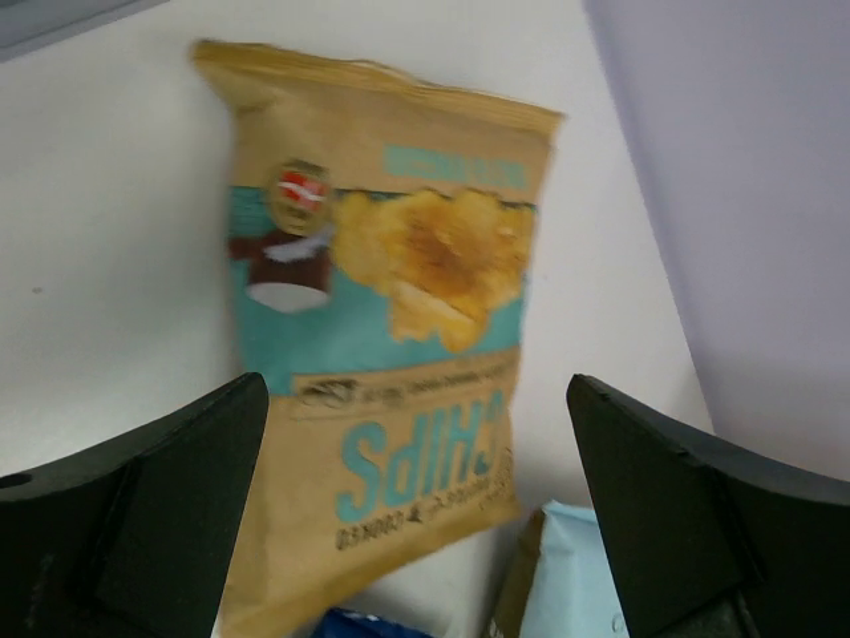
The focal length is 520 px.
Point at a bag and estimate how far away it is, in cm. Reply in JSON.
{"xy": [385, 189], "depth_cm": 23.1}
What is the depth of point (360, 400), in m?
0.242
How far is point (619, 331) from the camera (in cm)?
51.6
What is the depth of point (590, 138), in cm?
47.6
